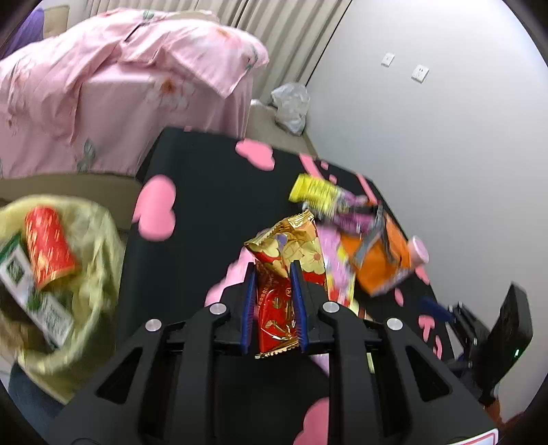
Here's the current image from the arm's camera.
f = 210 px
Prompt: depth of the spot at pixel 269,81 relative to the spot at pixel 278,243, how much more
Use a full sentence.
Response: Relative to the camera, the spot at pixel 269,81 is deeper than the spot at pixel 278,243 by 170.0 cm.

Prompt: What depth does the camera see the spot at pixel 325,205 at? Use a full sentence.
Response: Seen from the camera, the spot at pixel 325,205 lies at a depth of 27.4 cm.

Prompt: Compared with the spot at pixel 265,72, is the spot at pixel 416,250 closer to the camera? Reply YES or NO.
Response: YES

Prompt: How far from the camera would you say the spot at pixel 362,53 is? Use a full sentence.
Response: The spot at pixel 362,53 sits 103.9 cm from the camera.

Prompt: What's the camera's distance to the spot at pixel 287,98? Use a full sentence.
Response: The spot at pixel 287,98 lies at roughly 156.7 cm from the camera.

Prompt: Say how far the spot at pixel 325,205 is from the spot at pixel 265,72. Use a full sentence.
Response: In the real scene, the spot at pixel 325,205 and the spot at pixel 265,72 are separated by 205.2 cm, point to point.

